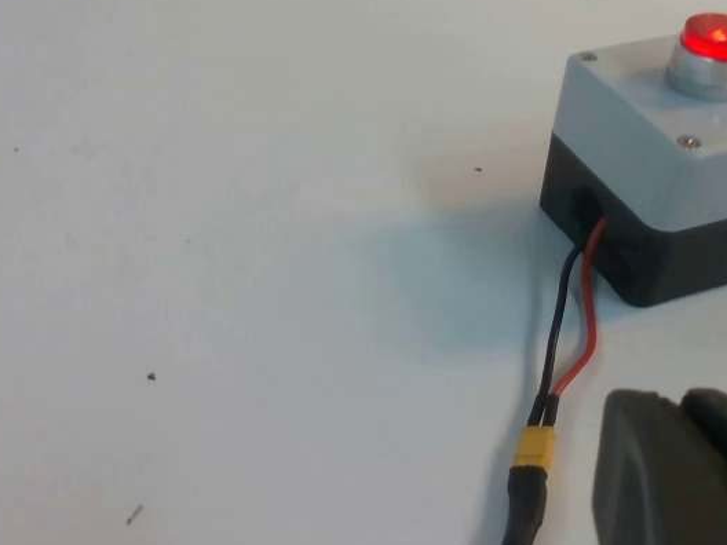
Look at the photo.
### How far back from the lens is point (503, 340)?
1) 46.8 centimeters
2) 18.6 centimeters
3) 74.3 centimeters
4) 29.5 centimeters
4

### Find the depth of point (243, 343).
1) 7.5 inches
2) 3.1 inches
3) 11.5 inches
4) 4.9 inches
3

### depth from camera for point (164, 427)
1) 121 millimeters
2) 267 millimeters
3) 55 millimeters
2

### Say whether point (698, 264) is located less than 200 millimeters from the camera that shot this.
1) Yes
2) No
2

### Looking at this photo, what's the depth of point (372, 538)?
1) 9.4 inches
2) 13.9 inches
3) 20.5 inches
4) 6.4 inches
1

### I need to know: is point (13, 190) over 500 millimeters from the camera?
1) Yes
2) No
2

